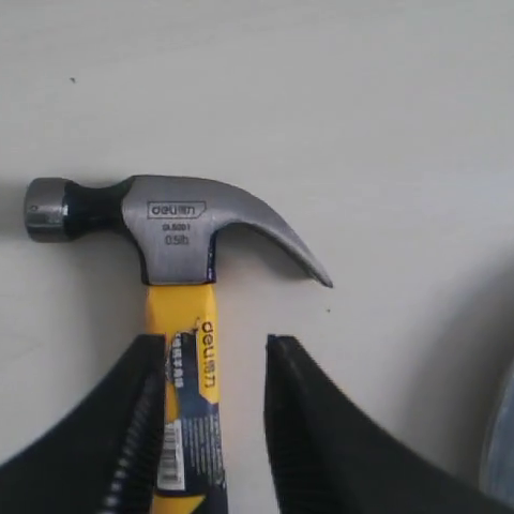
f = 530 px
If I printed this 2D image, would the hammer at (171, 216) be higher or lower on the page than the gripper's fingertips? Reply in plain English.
The hammer at (171, 216) is higher in the 2D image.
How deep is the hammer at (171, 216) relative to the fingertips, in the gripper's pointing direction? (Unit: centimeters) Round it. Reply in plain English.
Along where the gripper points, the separation between its tips and the hammer at (171, 216) is 7 cm.
